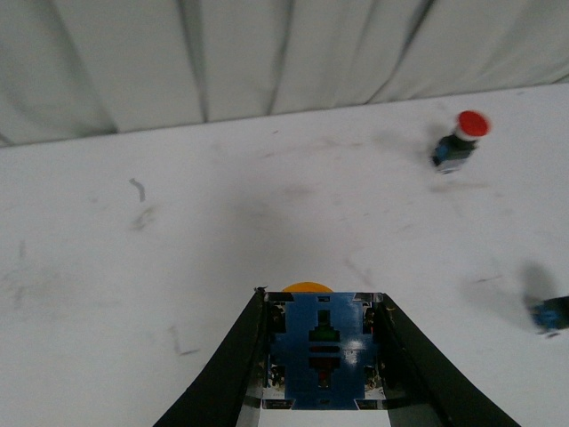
Prompt: Distance of point [201, 22] from the lens? No need to be exact.
Response: Maybe 12 inches.

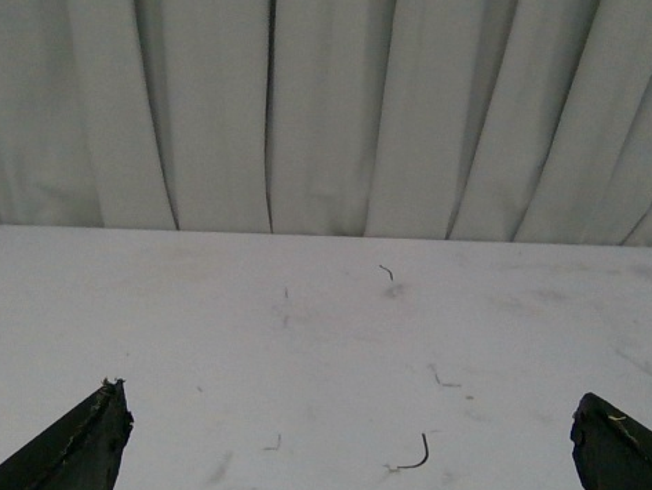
Prompt: Distance of point [636, 449] from the lens? No need to be exact.
Response: Maybe 3 inches.

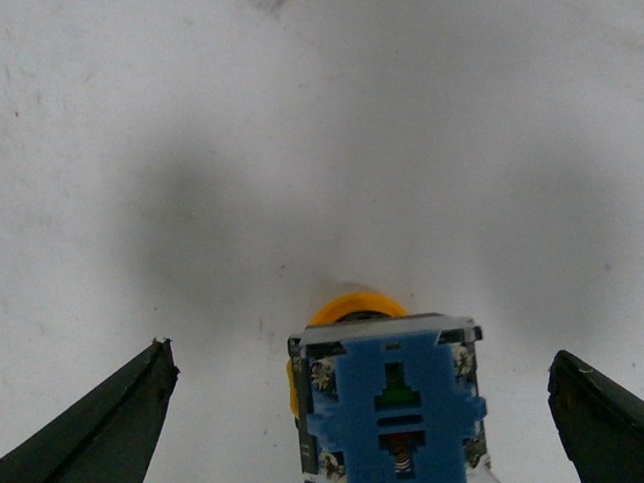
Prompt: Distance of point [599, 94] from the lens? No need to be exact.
Response: Maybe 7 inches.

